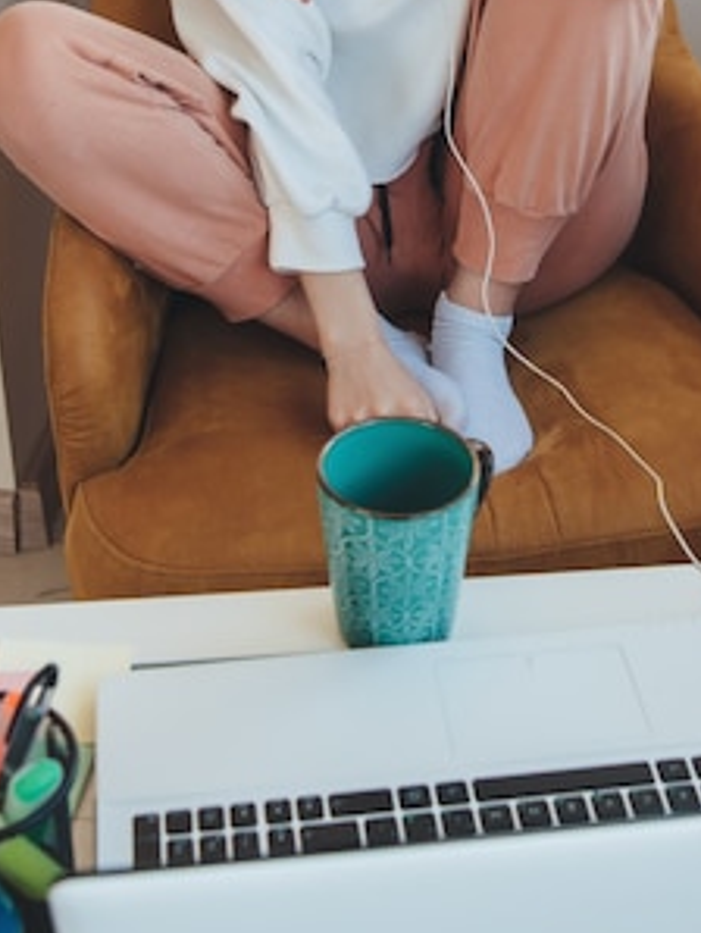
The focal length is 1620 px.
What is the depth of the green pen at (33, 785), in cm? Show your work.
Edge pixels: (2, 812), (63, 768)
Actual size across the line of sight ≈ 3.6 cm
Size in pixels = √((63 - 2)² + (812 - 768)²) = 75 px
Distance from the camera = focal length × actual size / size in pixels = 1620 × 3.6 / 75 = 77.8 cm
